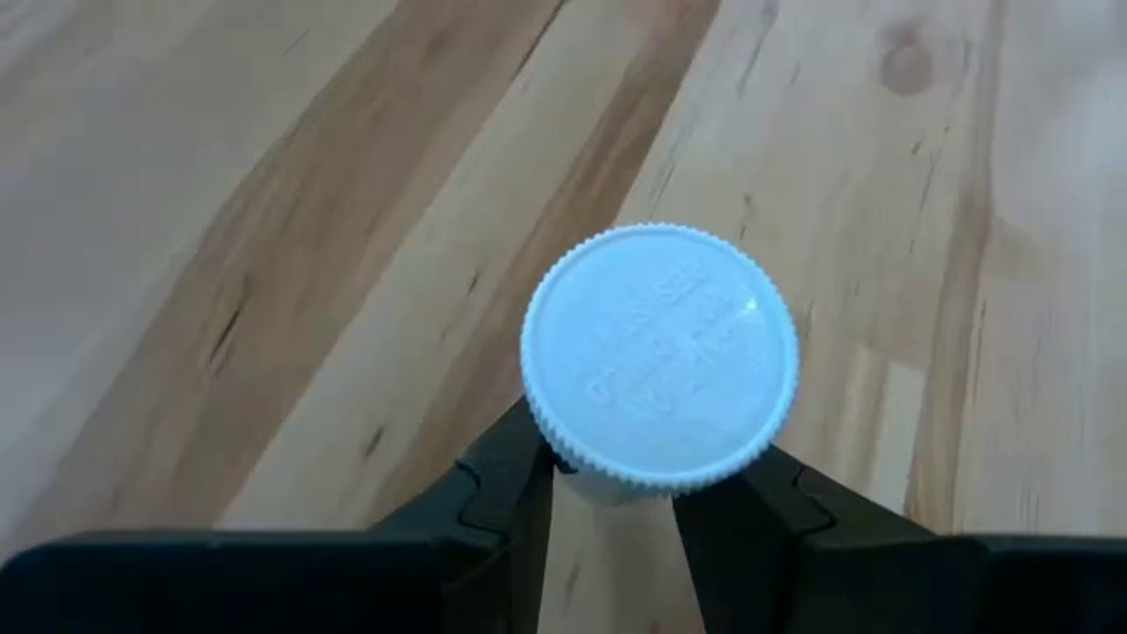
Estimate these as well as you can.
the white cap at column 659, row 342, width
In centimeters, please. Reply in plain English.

The physical width of the white cap at column 659, row 342 comes out to 3.2 cm.

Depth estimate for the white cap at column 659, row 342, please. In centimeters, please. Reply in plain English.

From the viewpoint of this photo, the white cap at column 659, row 342 is 6.4 cm away.

